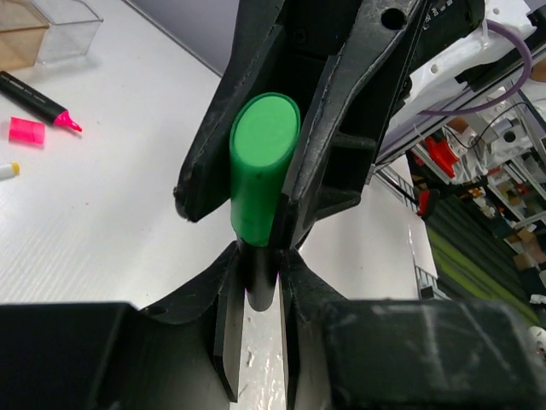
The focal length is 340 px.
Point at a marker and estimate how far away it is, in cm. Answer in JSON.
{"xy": [54, 114], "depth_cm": 38.2}
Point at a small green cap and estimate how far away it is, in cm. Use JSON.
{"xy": [266, 125], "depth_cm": 9.4}
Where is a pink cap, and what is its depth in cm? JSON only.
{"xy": [26, 131], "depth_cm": 35.5}
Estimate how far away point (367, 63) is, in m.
0.11
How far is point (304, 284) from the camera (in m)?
0.09
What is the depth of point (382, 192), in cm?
93.3
